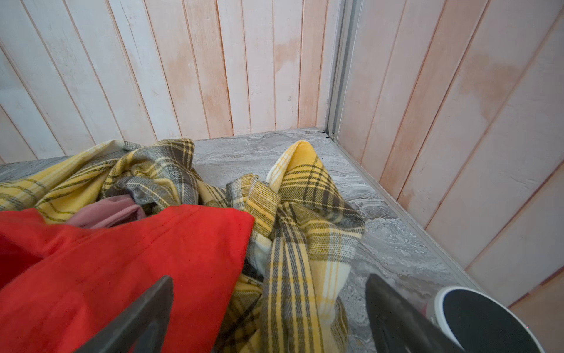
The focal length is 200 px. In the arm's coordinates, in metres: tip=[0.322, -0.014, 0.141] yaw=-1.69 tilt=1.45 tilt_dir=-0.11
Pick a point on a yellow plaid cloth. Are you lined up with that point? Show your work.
Yellow plaid cloth: at (299, 244)
Spot straight below the gripper: (271, 330)
Gap right in the image ≈ 0.023 m
Gap up in the image ≈ 0.049 m
Image right, in the arm's axes = (cos(yaw), sin(yaw)) = (cos(-1.69), sin(-1.69)) = (-0.119, -0.993)
Image up, in the arm's axes = (-sin(yaw), cos(yaw)) = (0.993, -0.119)
Move = gap right × image right + gap up × image up = 0.023 × (-0.119, -0.993) + 0.049 × (0.993, -0.119) = (0.046, -0.029) m
Goal = tip + move = (0.322, -0.014) + (0.046, -0.029) = (0.368, -0.043) m
Length of the move = √(0.046² + (-0.029)²) = 0.054 m
Lined up (within 0.02 m)? 0.054 ≥ 0.02, so no
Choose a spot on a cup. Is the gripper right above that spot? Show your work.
Cup: at (482, 321)
Spot straight below the gripper: (271, 330)
Gap right in the image ≈ 0.155 m
Gap up in the image ≈ 0.012 m
Image right, in the arm's axes = (cos(yaw), sin(yaw)) = (cos(-1.69), sin(-1.69)) = (-0.119, -0.993)
Image up, in the arm's axes = (-sin(yaw), cos(yaw)) = (0.993, -0.119)
Move = gap right × image right + gap up × image up = 0.155 × (-0.119, -0.993) + 0.012 × (0.993, -0.119) = (-0.007, -0.155) m
Goal = tip + move = (0.322, -0.014) + (-0.007, -0.155) = (0.315, -0.169) m
Length of the move = √((-0.007)² + (-0.155)²) = 0.155 m
Lined up (within 0.02 m)? 0.155 ≥ 0.02, so no
